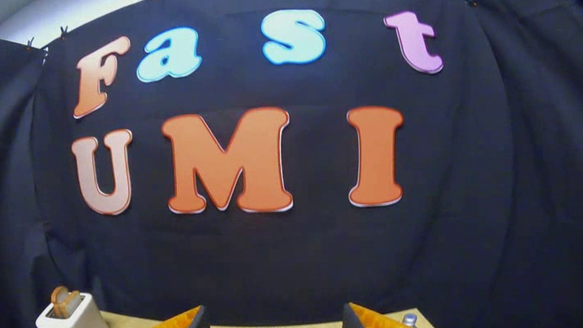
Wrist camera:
What's the depth of the white toaster at (72, 326) in this frame? A rough figure will do. Tell me briefly. Answer: About 32 cm from the camera.
Taking depth into account, what's the distance between the white toaster at (72, 326) and the spot at (239, 239)? A rough figure will do. Tell me briefly. Answer: ~52 cm
Please tell me the depth of the spot at (440, 256) as seen from the camera. A rough figure will do. Answer in a sentence. Answer: I'd say 69 cm.
Estimate, in the real 3D scene, the distance from the spot at (440, 256) to the spot at (97, 182). A rough figure will do. Answer in a sentence. Answer: I get 113 cm.
The spot at (228, 144) is how far from the camera? A rough figure will do. Tell me briefly. Answer: Depth: 69 cm.
Give an estimate of the distance between the spot at (228, 144) and the spot at (159, 205). A rough figure will do. Answer in a sentence. Answer: My estimate is 29 cm.
